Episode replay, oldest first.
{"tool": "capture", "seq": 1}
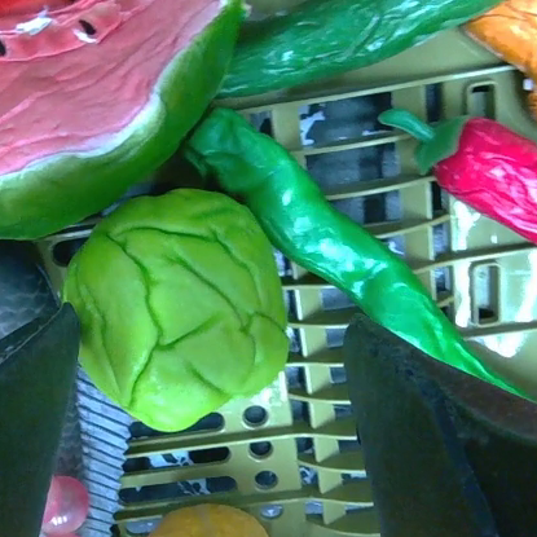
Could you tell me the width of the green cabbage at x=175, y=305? 56 mm.
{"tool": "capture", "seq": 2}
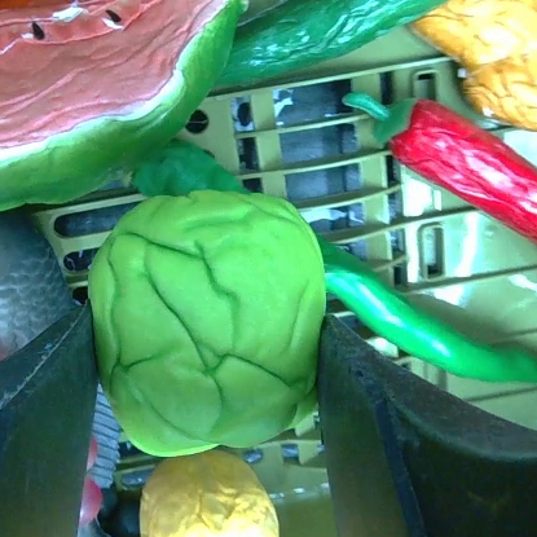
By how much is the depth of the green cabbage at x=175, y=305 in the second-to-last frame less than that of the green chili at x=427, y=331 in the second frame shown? 84 mm.
